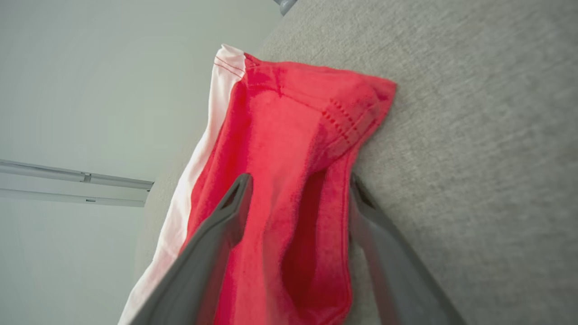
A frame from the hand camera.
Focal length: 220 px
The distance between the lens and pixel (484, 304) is 0.061 m.
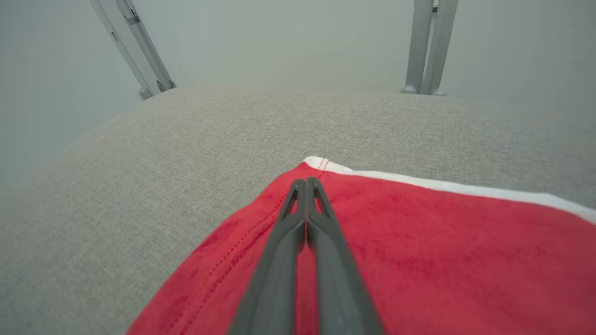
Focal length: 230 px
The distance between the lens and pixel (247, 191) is 0.188 m.
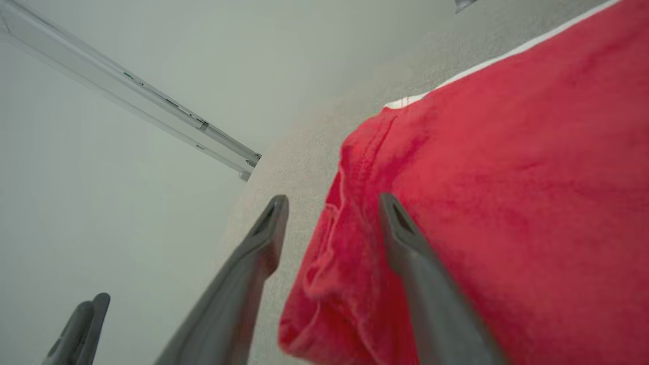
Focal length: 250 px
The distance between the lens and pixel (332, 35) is 0.649 m.
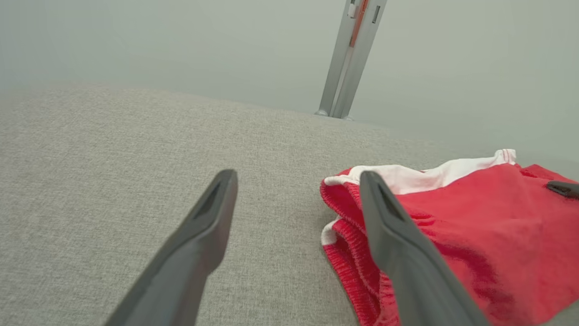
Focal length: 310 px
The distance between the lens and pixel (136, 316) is 0.057 m.
